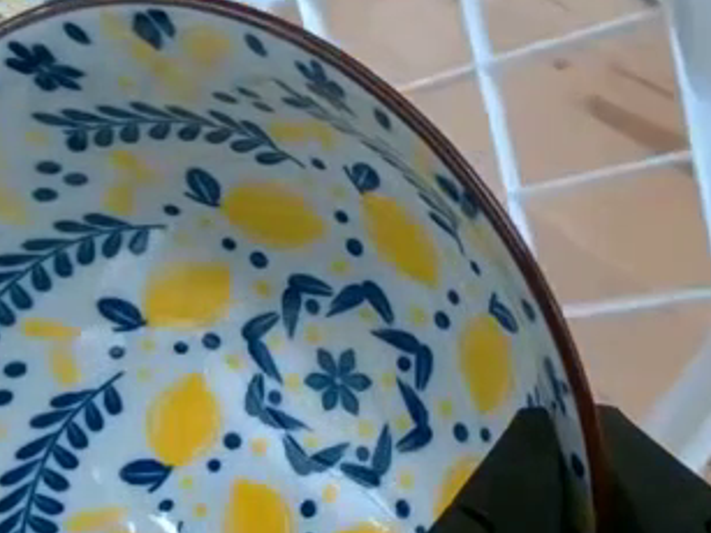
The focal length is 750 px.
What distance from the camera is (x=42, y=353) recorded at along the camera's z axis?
15.3 cm

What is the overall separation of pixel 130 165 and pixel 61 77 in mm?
20

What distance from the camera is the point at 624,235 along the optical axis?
0.274 metres

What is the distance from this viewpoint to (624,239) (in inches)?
10.81

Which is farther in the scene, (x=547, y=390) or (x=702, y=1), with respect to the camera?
(x=702, y=1)

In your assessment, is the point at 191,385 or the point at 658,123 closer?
the point at 191,385

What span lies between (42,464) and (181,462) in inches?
0.96

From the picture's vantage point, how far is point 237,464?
0.152m

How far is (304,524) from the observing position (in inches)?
5.77

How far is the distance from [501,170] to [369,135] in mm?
198

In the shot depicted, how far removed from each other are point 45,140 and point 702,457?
12.4 centimetres

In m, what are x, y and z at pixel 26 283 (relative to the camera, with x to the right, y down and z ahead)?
(-0.059, 0.004, 0.150)

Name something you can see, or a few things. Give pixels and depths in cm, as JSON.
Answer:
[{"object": "patterned bowl", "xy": [188, 332], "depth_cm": 15.6}]

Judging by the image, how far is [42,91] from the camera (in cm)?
12.7

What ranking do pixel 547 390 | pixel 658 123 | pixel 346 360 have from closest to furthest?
1. pixel 547 390
2. pixel 346 360
3. pixel 658 123

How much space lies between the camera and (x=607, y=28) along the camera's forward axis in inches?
10.52

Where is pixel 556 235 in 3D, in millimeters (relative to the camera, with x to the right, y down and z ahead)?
(80, -12, 290)

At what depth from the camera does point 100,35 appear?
114 millimetres
